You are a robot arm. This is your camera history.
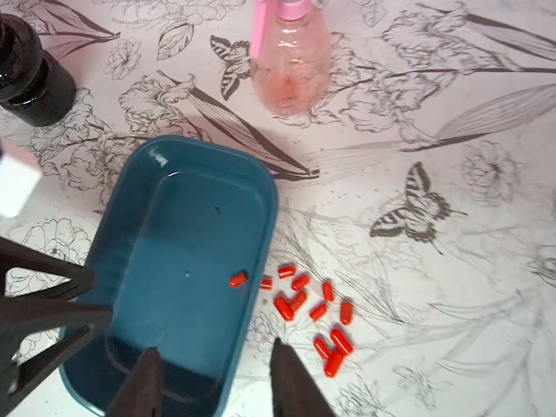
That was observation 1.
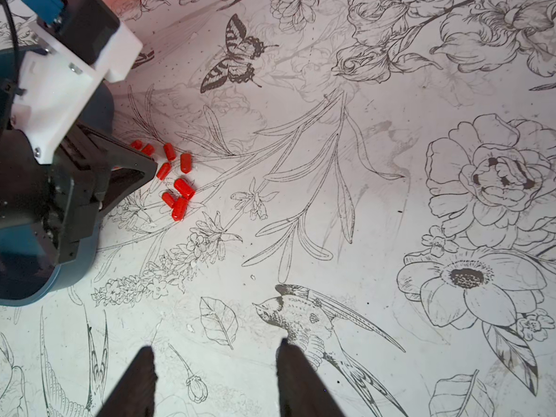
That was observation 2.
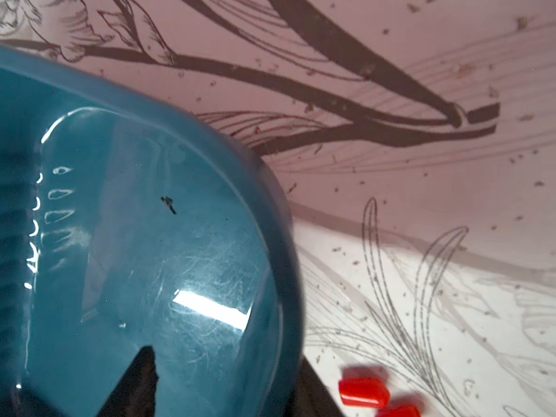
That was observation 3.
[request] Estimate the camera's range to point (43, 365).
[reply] about 7.3 in
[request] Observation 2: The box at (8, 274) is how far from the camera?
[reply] about 12.2 in
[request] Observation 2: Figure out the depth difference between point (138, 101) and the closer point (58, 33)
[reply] about 7.5 in
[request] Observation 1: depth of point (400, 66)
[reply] about 15.5 in
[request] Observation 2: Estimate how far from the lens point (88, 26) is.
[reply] about 6.0 in
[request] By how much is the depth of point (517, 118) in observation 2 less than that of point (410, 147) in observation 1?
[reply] 2.7 in
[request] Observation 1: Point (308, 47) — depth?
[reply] about 11.7 in
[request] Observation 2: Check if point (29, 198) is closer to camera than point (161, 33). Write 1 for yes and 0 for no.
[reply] 1
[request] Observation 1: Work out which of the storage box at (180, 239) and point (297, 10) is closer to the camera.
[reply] point (297, 10)
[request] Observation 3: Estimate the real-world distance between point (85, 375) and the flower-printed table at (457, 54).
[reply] about 9.1 in
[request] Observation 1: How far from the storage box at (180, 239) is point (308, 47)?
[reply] about 9.0 in
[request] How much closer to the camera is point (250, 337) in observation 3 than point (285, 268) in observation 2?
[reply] 6.2 in
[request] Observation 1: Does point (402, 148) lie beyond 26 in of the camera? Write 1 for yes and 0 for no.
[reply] 0
